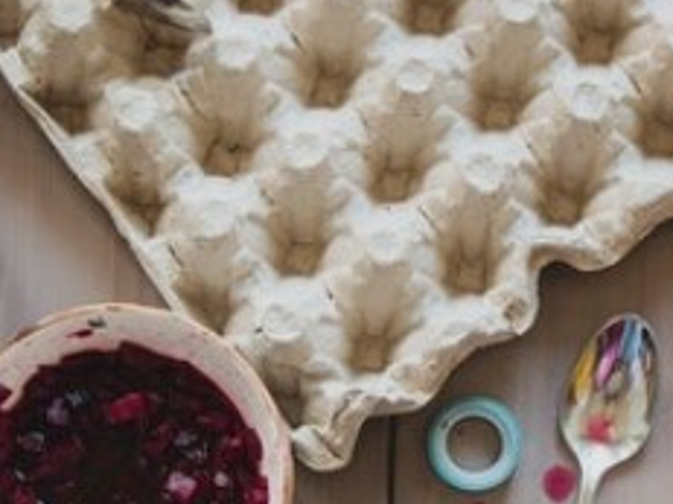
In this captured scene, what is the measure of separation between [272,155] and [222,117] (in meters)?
0.05

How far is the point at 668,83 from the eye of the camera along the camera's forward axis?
1.05 m

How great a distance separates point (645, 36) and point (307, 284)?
0.25 metres

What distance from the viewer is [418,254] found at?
103 centimetres

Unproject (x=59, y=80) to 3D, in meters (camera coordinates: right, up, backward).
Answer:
(-0.17, 0.10, -1.08)

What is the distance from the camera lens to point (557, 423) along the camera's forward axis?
1.05 metres

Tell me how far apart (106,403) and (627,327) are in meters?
0.31

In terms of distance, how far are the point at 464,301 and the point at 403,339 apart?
0.04m

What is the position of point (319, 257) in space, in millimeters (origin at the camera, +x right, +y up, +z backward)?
(-10, -4, -1083)

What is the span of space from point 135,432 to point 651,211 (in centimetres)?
32

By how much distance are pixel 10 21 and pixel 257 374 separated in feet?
0.94

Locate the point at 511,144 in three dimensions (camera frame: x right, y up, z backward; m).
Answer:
(0.11, 0.06, -1.06)

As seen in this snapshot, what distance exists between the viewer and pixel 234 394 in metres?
0.97

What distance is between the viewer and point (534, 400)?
1.06 metres

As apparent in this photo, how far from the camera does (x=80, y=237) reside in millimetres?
1095

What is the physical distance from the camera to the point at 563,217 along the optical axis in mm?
1081

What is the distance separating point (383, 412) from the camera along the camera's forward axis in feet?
3.35

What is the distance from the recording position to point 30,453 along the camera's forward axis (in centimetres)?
99
